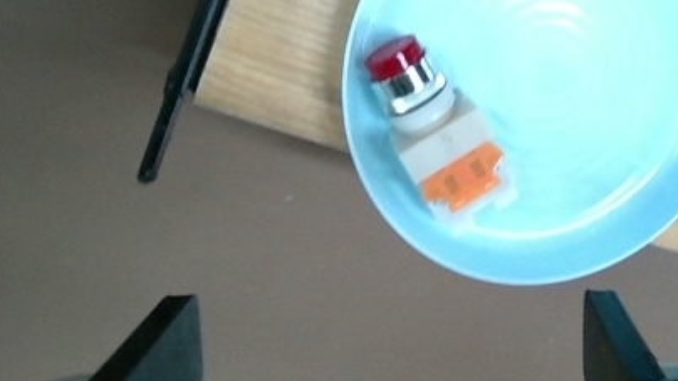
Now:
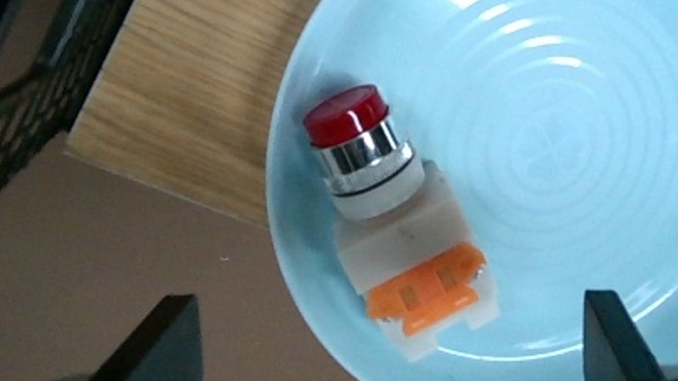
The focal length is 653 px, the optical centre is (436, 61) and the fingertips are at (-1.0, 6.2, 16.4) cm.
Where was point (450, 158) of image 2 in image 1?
[472, 85]
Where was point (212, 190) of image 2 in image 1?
[300, 122]
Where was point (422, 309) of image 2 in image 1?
[461, 192]
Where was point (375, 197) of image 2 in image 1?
[420, 114]
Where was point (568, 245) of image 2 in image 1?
[566, 146]
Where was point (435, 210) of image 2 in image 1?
[465, 120]
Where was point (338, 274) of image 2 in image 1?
[397, 174]
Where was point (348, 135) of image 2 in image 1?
[398, 71]
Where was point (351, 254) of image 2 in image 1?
[407, 156]
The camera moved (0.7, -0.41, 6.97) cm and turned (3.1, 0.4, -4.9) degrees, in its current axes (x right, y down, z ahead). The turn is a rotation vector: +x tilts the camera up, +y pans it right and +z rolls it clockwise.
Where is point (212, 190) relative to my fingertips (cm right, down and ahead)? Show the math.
Match in image 1: (300, 122)
Lens distortion: small
Without the rotation = (300, 122) rotated by (-3.1, -0.4, 4.9) degrees = (288, 146)
Shift in x = 288 - 212 = 76 px
Pixels from centre = 288 - 436 = -148 px
Depth = (focal length × move right - pixels from centre × move ahead) / shift = (653 × 0.7 - (-148) × 6.97) / 76 = (457.1 - (-1031.56)) / 76 = 1488.66 / 76 = 19.6 cm
Right of the camera = (x - centre x) × depth / focal length = (212 - 436) × 19.6 / 653 = -6.7 cm
Down from the camera = (y - centre y) × depth / focal length = (190 - 61) × 19.6 / 653 = 3.9 cm
From the fingertips = (right, down, depth) - fingertips = (-6.7, 3.9, 19.6) - (-1.0, 6.2, 16.4) = (-5.7, -2.3, 3.2) cm
If I closed now, would that point be between the fingertips? no
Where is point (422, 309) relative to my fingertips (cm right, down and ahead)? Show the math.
Match in image 1: (461, 192)
Lens distortion: small
Without the rotation = (461, 192) rotated by (-3.1, -0.4, 4.9) degrees = (444, 231)
Shift in y = 231 - 309 = -78 px
Pixels from centre = 231 - 61 = 170 px
Depth = (focal length × move down - pixels from centre × move ahead) / shift = (653 × (-0.41) - 170 × 6.97) / (-78) = (-267.73 - 1184.9) / (-78) = -1452.63 / (-78) = 18.6 cm
Right of the camera = (x - centre x) × depth / focal length = (422 - 436) × 18.6 / 653 = -0.4 cm
Down from the camera = (y - centre y) × depth / focal length = (309 - 61) × 18.6 / 653 = 7.1 cm
From the fingertips = (right, down, depth) - fingertips = (-0.4, 7.1, 18.6) - (-1.0, 6.2, 16.4) = (0.6, 0.9, 2.2) cm
If I closed now, would that point be between the fingertips? no
